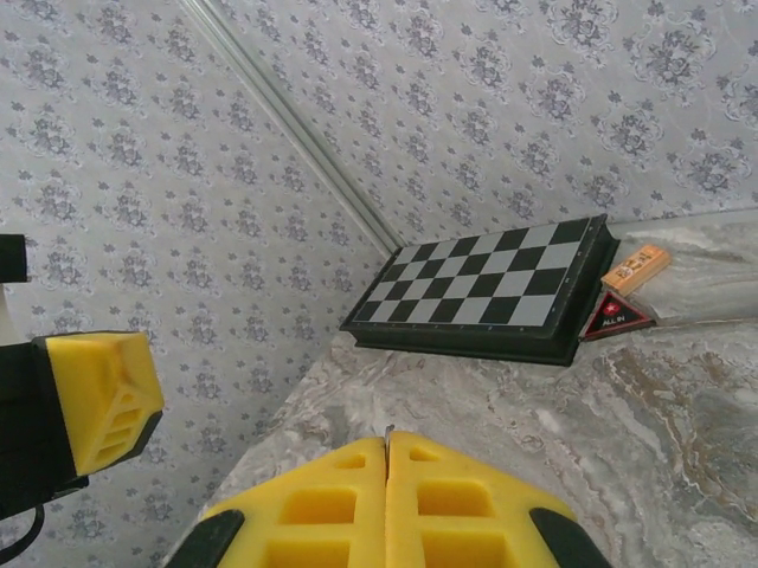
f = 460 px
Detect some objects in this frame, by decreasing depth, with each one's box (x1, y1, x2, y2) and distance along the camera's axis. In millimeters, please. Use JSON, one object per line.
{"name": "black and white chessboard", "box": [341, 215, 618, 364], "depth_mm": 498}
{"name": "orange small box", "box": [602, 244, 672, 296], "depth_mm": 463}
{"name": "red black triangular box", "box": [583, 292, 655, 341], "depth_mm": 448}

